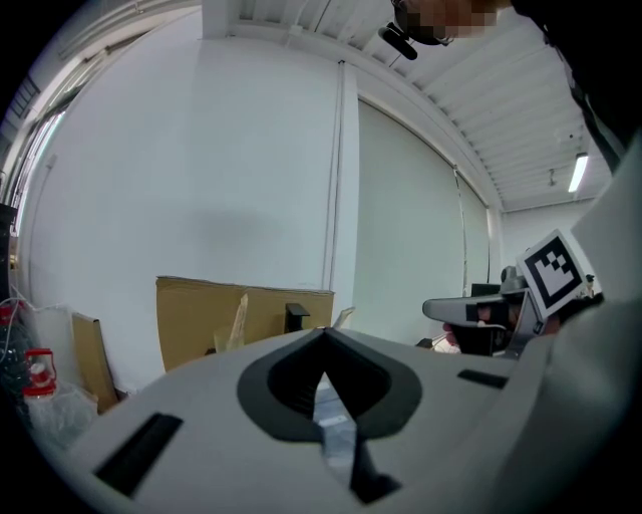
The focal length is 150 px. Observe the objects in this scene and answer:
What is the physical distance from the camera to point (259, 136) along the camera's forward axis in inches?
19.22

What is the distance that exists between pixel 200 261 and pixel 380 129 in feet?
4.987

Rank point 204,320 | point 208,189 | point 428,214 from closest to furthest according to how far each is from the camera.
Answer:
point 204,320 → point 208,189 → point 428,214

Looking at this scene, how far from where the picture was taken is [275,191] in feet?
1.684

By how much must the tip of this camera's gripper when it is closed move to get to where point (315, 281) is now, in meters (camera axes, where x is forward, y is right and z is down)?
(0.443, -0.033, 0.040)

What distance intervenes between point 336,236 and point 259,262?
0.296 meters

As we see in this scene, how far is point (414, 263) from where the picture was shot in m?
1.023

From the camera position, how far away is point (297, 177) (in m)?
0.548

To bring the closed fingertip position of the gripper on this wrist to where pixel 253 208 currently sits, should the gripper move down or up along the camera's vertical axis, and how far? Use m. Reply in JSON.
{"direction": "up", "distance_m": 0.220}

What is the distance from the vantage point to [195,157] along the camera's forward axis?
1.295 feet

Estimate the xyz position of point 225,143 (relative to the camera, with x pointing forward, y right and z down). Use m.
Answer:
(0.437, -0.369, -0.433)

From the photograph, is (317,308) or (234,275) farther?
(317,308)

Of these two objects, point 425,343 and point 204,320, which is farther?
point 425,343

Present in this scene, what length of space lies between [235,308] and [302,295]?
221 mm

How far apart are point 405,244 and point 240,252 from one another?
39.78 inches

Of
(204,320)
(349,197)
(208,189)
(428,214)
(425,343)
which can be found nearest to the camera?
(204,320)

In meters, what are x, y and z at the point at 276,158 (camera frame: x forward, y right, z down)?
(0.516, -0.179, -0.384)

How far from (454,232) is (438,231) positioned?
445 millimetres

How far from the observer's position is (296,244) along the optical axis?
53.5 centimetres

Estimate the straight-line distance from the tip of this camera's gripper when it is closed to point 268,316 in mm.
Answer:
411

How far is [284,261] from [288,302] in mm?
141

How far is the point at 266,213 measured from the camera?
0.499 metres

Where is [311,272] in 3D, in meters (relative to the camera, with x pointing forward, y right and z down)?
(0.550, -0.039, 0.059)

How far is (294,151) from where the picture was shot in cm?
54.5

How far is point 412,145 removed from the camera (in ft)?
3.860

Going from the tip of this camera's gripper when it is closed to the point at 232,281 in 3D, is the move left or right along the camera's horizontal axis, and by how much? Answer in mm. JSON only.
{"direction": "left", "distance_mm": 300}

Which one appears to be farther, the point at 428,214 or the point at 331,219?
the point at 428,214
